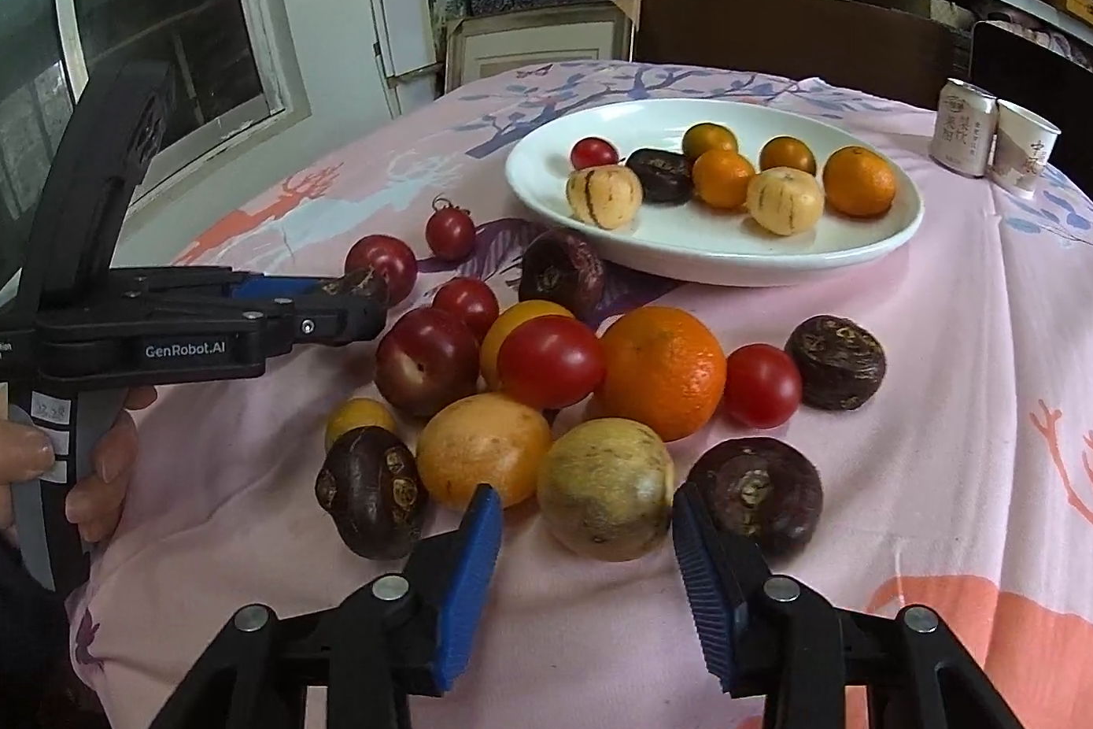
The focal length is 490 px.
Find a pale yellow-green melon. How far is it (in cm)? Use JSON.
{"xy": [606, 496], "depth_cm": 11.5}
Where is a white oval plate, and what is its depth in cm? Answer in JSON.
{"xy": [744, 256], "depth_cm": 18.1}
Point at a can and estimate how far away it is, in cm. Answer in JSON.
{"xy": [965, 127], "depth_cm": 30.8}
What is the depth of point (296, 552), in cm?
14.0
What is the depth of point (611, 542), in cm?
11.7
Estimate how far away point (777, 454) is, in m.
0.135
